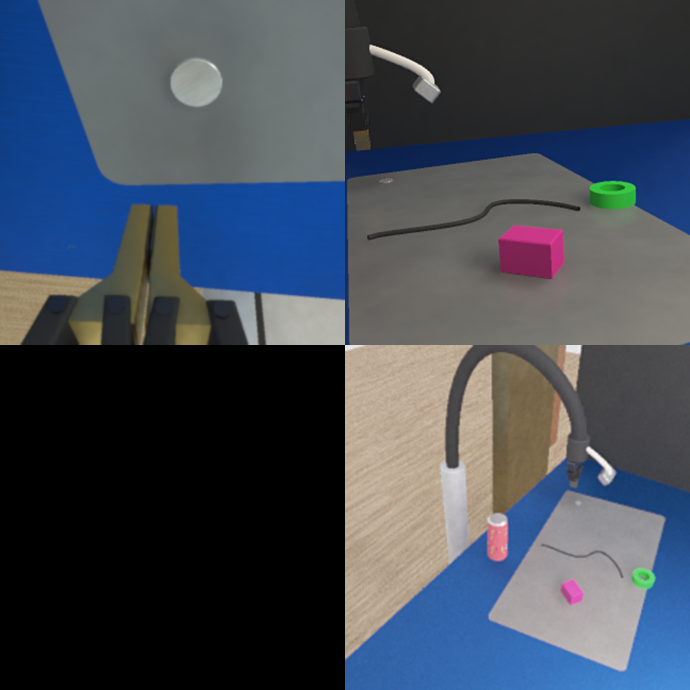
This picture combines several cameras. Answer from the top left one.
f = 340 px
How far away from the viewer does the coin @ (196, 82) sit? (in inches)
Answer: I'd estimate 5.5in.
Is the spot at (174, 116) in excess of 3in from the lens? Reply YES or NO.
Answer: YES.
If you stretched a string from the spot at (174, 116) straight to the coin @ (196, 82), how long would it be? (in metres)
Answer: ~0.021m
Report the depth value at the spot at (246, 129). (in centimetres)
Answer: The spot at (246, 129) sits about 15.6cm away.
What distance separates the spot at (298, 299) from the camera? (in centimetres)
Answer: I'd say 147.7cm.
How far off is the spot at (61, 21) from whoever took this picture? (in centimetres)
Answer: 13.2cm, roughly.
